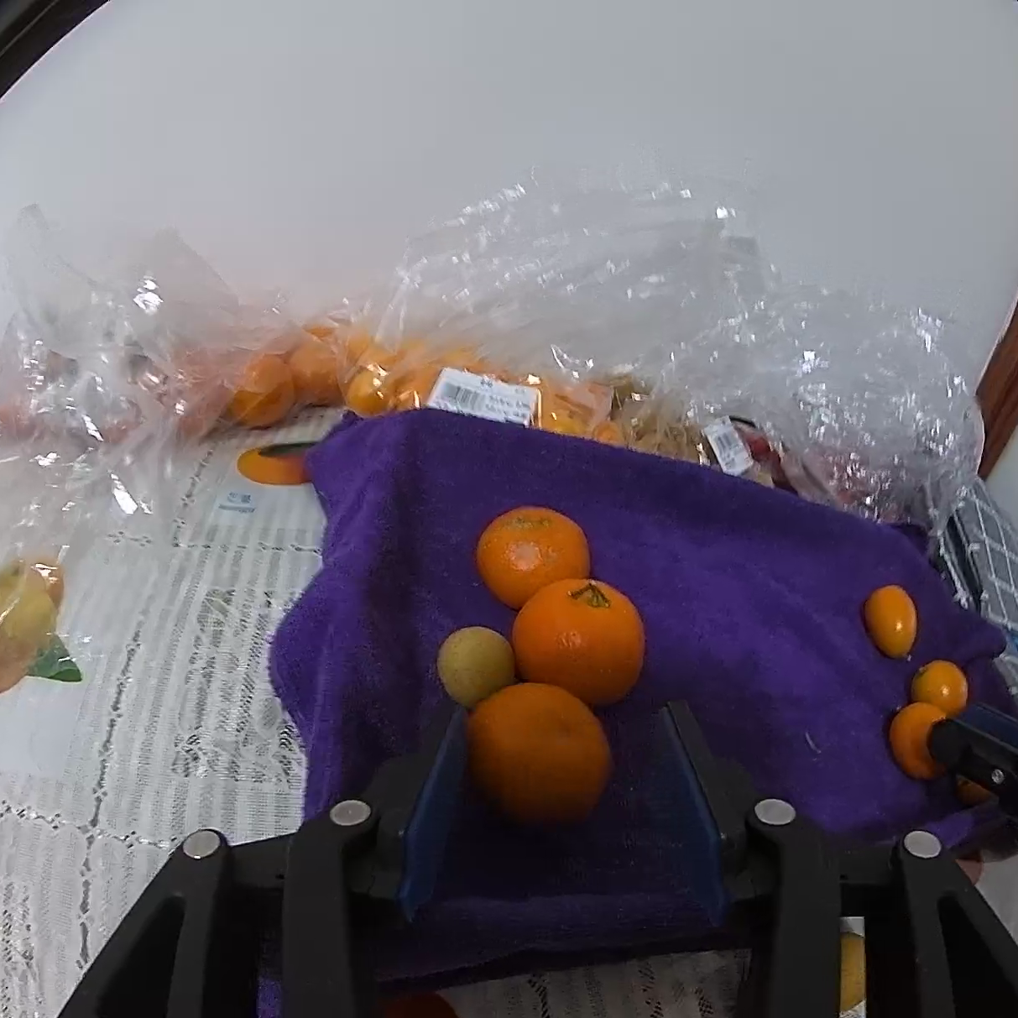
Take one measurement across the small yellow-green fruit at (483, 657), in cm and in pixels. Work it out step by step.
True span ≈ 2.4 cm
Opposite edges: (442, 682), (509, 642)
Span in the image = √((509 - 442)² + (682 - 642)²) = 78 px
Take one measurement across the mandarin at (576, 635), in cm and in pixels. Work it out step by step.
True span ≈ 4.2 cm
Opposite edges: (518, 613), (642, 661)
Span in the image = √((642 - 518)² + (661 - 613)²) = 133 px
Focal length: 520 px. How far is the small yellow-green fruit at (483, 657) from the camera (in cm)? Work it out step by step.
Depth = focal length × true span / span in the image = 520 × 2.4 / 78 = 16.0 cm
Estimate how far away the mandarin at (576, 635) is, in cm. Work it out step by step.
Depth = focal length × true span / span in the image = 520 × 4.2 / 133 = 16.4 cm
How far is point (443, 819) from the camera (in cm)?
8.5
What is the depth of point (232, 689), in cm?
13.7
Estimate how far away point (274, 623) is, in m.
0.161
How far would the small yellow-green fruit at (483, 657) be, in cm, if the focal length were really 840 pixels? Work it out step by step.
Depth = focal length × true span / span in the image = 840 × 2.4 / 78 = 25.8 cm
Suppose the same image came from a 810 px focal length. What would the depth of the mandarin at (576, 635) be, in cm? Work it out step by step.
Depth = focal length × true span / span in the image = 810 × 4.2 / 133 = 25.6 cm
